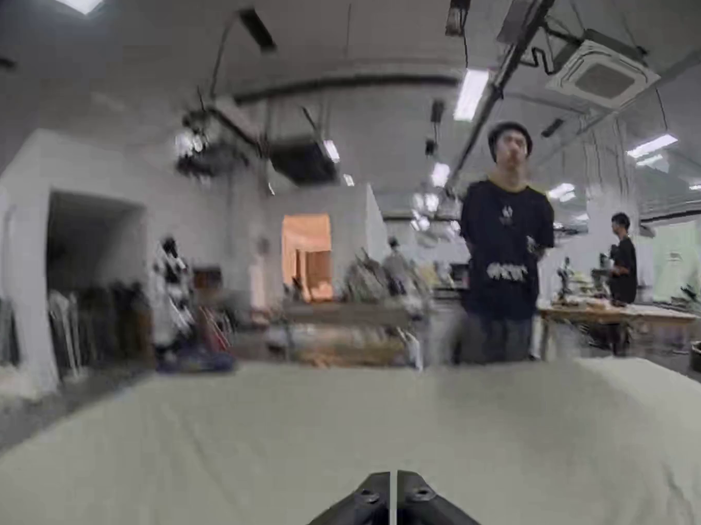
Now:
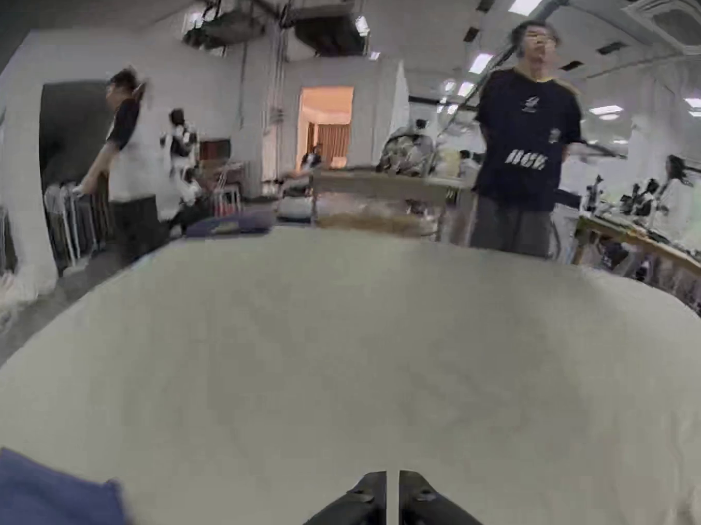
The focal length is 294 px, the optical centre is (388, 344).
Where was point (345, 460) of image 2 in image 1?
out of view
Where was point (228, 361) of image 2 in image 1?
[173, 485]
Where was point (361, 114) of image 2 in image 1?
[340, 239]
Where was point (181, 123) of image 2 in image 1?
[173, 251]
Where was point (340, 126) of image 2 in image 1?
[322, 252]
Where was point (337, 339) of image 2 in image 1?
[258, 472]
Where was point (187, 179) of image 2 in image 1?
[180, 306]
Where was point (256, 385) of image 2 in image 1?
[188, 505]
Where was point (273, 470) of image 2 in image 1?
out of view
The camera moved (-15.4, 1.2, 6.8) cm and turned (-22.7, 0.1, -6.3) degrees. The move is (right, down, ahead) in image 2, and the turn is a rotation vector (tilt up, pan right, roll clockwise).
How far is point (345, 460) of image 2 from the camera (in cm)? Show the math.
In image 1: out of view, so can't triangulate
Depth by eye: about 25.2 cm
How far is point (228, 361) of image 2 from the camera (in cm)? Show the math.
In image 1: (173, 485)
Lens distortion: too large to triangulate
Depth by eye: about 33.0 cm
